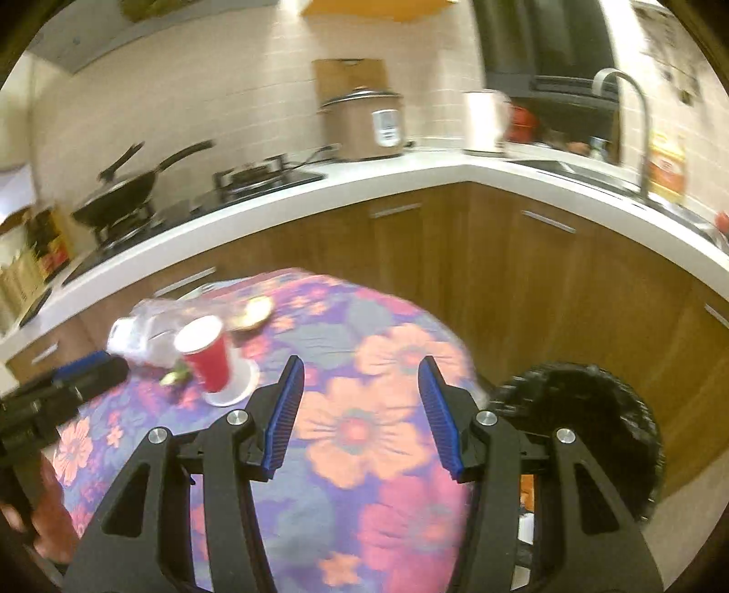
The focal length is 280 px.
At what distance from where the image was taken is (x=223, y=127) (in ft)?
2.629

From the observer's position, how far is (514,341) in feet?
2.538

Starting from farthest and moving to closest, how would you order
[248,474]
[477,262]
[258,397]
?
[477,262]
[258,397]
[248,474]

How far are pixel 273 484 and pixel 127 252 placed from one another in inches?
21.11

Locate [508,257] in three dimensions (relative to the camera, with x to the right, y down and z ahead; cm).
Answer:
(39.6, -10.9, 69.0)

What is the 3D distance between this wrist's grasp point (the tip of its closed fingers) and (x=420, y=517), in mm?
128

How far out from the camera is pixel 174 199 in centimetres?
82.9

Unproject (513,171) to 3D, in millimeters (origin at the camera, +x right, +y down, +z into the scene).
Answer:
(371, -312, 576)

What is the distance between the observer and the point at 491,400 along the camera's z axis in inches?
11.11

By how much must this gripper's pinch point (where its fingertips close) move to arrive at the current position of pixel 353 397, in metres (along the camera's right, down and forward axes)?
(-0.010, 0.057, 0.122)

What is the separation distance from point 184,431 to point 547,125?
4.799 ft

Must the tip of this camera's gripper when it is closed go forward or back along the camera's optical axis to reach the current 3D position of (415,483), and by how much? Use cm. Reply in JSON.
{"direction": "forward", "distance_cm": 4.5}

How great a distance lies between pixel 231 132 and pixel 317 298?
86.2 centimetres

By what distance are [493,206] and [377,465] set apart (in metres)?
0.694

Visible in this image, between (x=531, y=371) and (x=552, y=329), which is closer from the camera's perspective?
(x=531, y=371)

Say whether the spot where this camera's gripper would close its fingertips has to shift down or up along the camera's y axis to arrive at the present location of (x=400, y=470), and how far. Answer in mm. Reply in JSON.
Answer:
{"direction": "down", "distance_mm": 97}

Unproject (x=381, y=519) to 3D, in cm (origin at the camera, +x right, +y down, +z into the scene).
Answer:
(1.3, 15.9, 15.4)

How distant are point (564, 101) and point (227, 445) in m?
1.374

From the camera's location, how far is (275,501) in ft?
0.557

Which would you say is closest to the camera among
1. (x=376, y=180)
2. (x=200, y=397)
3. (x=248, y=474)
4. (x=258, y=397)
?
(x=248, y=474)

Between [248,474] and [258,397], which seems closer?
[248,474]

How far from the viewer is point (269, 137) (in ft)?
2.977

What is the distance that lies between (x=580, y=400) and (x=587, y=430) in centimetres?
6.0

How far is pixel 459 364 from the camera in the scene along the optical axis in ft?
0.905

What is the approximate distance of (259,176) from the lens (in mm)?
706

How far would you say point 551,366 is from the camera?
301 mm

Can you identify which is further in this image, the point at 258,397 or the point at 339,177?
the point at 339,177
